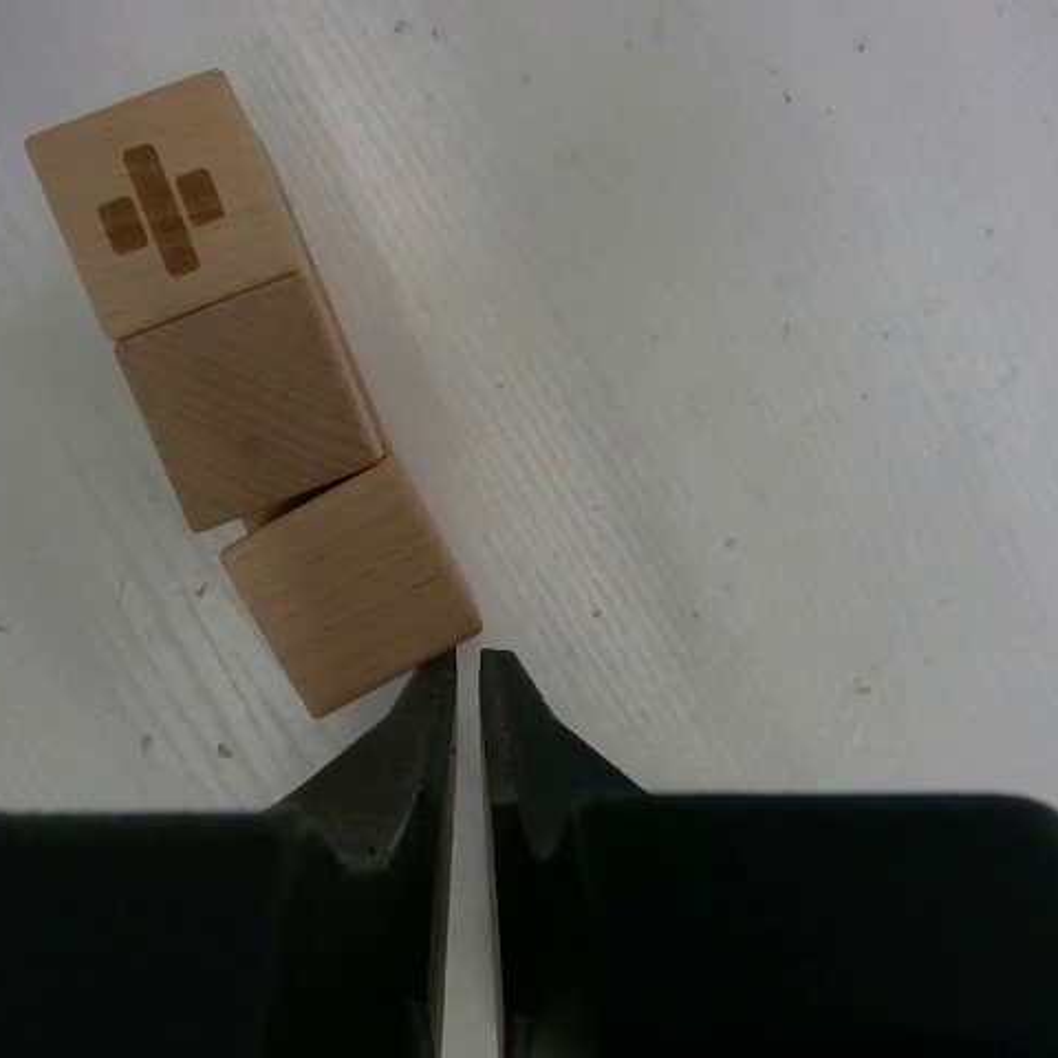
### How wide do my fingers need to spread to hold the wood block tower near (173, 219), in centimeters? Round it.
The wood block tower near (173, 219): about 3 cm.

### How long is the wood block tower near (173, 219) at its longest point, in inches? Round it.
It measures roughly 4 in.

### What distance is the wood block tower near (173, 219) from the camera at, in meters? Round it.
Close to 0.12 m.

